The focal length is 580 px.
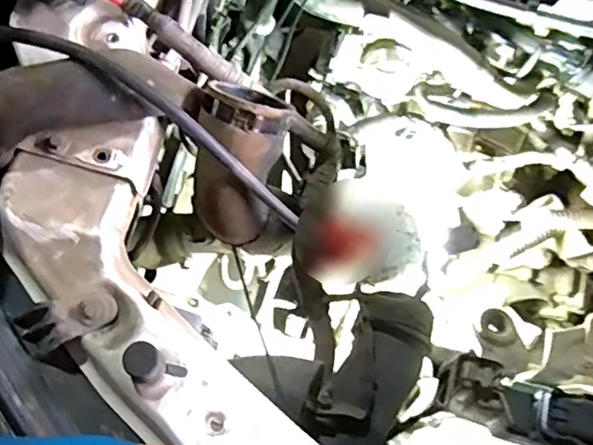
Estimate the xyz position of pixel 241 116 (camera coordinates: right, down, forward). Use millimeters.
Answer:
(-41, -74, 419)

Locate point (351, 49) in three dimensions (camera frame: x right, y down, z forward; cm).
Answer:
(6.0, -20.7, 75.1)

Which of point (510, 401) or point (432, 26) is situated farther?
point (432, 26)

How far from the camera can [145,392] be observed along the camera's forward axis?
321 mm

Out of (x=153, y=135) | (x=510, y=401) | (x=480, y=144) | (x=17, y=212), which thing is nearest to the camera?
(x=17, y=212)

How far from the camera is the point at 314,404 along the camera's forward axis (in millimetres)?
477

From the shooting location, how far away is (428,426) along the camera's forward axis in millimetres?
589

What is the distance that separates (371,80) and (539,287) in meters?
0.409

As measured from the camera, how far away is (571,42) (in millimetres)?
726

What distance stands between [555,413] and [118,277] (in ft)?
1.010

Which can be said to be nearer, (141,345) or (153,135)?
(141,345)

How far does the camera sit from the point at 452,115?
0.772 metres

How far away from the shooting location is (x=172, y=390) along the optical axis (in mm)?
322

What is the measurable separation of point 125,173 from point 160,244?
358mm

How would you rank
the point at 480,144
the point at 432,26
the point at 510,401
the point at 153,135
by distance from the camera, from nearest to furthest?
the point at 153,135, the point at 510,401, the point at 432,26, the point at 480,144

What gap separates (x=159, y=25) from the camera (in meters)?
0.456

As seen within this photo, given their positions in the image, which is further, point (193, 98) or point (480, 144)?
point (480, 144)

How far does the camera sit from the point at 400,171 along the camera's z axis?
2.844 ft

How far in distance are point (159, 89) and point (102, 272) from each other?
139 millimetres

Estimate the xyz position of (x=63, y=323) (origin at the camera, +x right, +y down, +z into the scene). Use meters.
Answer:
(-0.146, 0.063, 0.341)

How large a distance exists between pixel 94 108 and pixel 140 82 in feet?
0.120

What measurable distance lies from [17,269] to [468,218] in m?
0.623

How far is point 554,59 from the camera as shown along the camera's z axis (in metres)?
0.709
